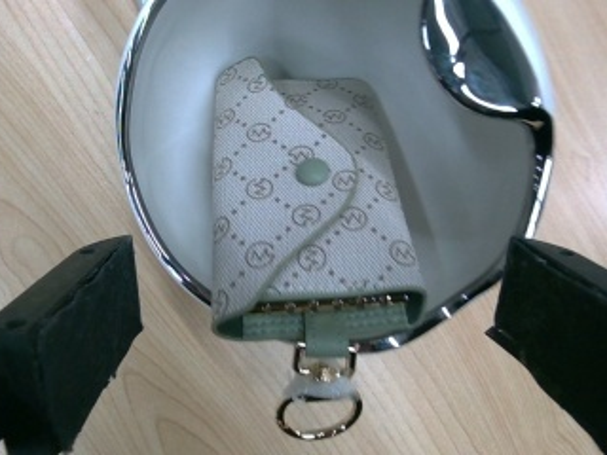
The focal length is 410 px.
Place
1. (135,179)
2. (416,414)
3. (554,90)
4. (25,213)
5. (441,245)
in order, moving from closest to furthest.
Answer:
(135,179) < (441,245) < (25,213) < (416,414) < (554,90)

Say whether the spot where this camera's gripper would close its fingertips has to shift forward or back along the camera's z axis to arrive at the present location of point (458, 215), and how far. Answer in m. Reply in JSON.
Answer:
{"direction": "forward", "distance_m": 0.035}

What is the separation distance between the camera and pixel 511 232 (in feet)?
0.408

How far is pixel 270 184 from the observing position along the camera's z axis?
129 mm

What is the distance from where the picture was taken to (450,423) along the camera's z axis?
0.768ft

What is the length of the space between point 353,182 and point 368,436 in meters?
0.158

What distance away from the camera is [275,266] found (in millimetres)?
113

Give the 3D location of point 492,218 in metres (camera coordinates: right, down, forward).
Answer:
(0.059, -0.003, 0.133)

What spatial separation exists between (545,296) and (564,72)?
0.228 metres

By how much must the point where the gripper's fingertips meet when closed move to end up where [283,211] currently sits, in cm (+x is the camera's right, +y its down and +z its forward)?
(-0.9, -1.1, 1.0)

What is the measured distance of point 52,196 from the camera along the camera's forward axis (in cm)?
17.9

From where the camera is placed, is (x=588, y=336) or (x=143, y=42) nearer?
(x=588, y=336)

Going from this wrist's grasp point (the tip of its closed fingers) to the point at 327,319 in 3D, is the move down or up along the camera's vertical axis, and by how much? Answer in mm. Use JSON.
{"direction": "down", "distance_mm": 20}

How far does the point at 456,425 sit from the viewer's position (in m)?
0.235

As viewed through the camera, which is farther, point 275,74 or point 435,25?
point 275,74

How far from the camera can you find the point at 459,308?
0.129 metres

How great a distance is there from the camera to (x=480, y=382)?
239 mm

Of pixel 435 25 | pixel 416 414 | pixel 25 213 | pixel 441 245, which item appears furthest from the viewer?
pixel 416 414

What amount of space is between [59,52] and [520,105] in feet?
0.610

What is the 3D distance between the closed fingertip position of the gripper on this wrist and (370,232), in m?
0.021

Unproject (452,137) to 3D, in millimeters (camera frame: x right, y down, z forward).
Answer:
(54, -33, 152)

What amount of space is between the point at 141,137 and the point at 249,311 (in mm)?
65

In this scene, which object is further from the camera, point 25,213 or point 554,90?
point 554,90

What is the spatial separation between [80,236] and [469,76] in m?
0.168

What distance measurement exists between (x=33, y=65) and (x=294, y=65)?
0.117 meters

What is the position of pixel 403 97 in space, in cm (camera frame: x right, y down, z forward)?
(3.8, -5.0, 16.0)

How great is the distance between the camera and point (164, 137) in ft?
0.482
